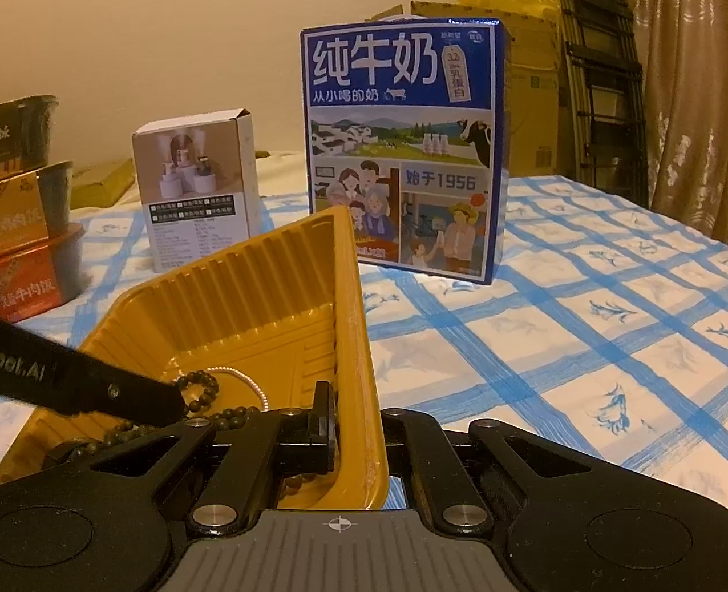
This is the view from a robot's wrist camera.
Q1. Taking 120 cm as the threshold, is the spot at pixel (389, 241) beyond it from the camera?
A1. no

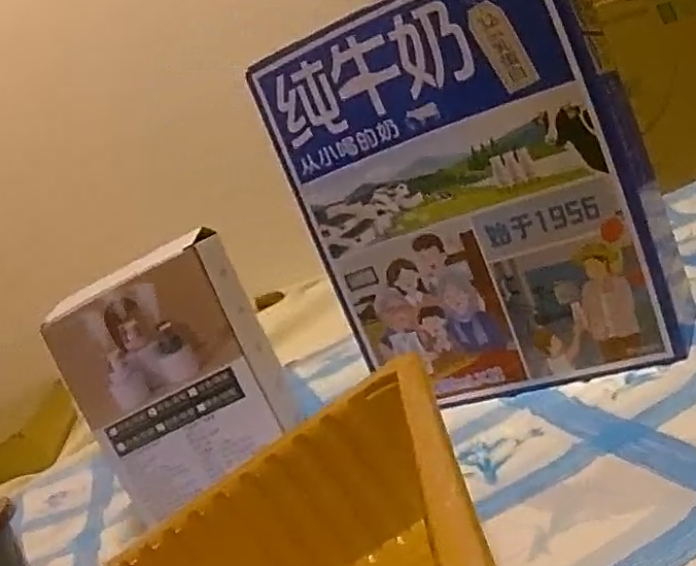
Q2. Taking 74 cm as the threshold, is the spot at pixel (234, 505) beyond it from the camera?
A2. no

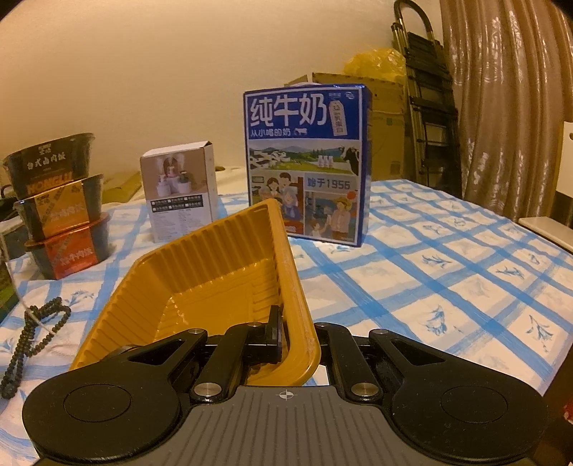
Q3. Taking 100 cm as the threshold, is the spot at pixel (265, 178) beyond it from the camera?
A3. no

